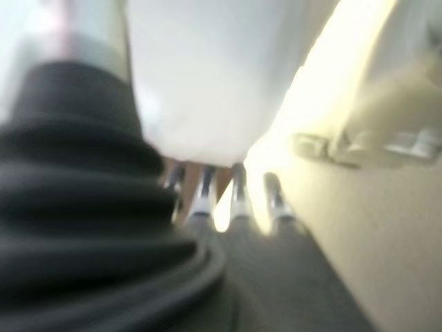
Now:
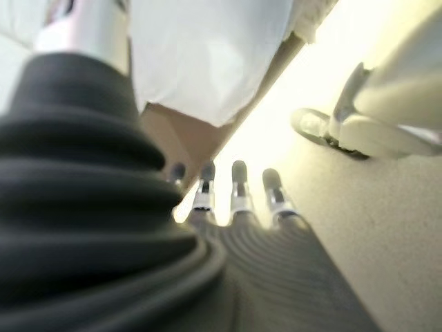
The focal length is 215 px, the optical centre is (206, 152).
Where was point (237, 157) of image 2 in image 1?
hidden
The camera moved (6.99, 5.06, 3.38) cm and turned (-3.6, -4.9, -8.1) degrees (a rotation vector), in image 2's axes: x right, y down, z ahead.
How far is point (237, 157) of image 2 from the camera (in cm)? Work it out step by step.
Match in image 1: hidden, so can't triangulate
Depth by eye ~ 56.3 cm
